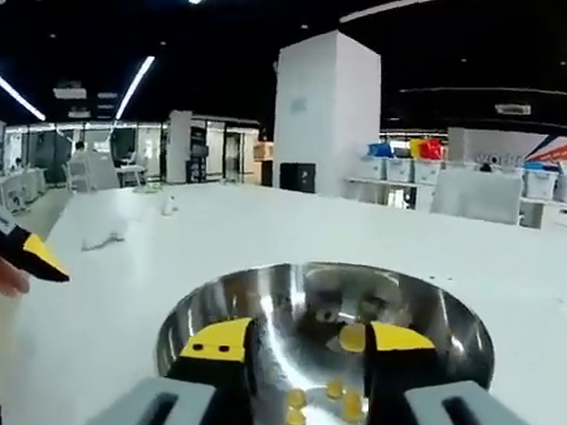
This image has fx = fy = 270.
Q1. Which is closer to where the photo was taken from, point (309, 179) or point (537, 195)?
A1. Of point (309, 179) and point (537, 195), nearest the camera position is point (537, 195).

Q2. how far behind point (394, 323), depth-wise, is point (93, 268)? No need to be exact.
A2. Relative to point (394, 323), point (93, 268) is further back by 23 centimeters.

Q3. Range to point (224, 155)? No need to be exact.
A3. The distance between the lens and point (224, 155) is 606 centimeters.

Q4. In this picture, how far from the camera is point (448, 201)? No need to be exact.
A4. The distance between the camera and point (448, 201) comes out to 113 centimeters.

